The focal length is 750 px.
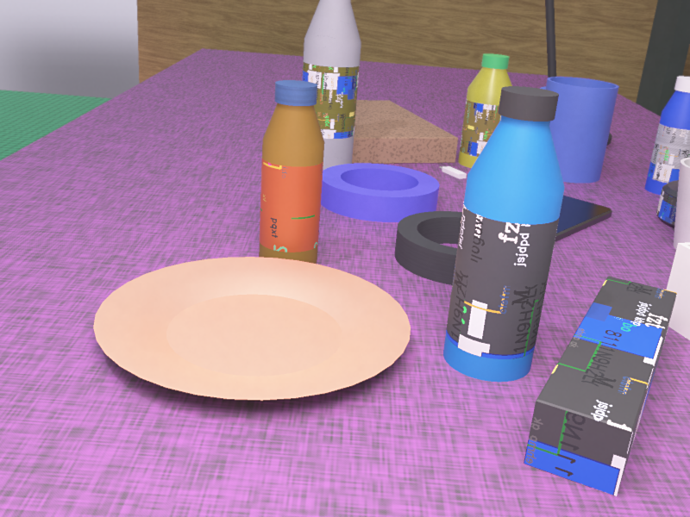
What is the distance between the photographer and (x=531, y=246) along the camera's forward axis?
40.6cm

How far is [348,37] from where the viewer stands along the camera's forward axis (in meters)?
0.773

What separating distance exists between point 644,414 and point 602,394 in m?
0.072

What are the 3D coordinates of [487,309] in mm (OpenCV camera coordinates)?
(80, 29, 421)

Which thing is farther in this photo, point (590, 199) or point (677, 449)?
point (590, 199)

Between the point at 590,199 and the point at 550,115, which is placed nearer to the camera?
the point at 550,115

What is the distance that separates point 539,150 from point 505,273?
68 mm

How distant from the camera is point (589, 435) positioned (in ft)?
1.128

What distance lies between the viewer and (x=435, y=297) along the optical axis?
54.0 centimetres

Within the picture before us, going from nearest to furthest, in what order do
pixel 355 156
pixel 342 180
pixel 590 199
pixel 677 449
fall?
1. pixel 677 449
2. pixel 342 180
3. pixel 590 199
4. pixel 355 156

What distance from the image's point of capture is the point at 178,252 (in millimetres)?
585

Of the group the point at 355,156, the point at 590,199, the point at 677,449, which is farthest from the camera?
the point at 355,156

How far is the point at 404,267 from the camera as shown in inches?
23.12

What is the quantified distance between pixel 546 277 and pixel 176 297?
233 mm

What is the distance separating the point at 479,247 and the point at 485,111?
0.487 metres

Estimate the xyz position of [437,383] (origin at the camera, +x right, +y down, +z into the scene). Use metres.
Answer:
(0.053, 0.071, 0.429)

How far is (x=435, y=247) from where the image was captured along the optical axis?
1.856ft

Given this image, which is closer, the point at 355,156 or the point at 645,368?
the point at 645,368

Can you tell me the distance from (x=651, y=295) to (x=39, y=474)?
0.367 meters

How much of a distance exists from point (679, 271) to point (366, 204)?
0.901 ft

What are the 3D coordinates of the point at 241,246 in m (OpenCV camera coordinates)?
(-0.083, -0.009, 0.604)

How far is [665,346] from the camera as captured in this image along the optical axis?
0.494m

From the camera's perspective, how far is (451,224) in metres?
0.639
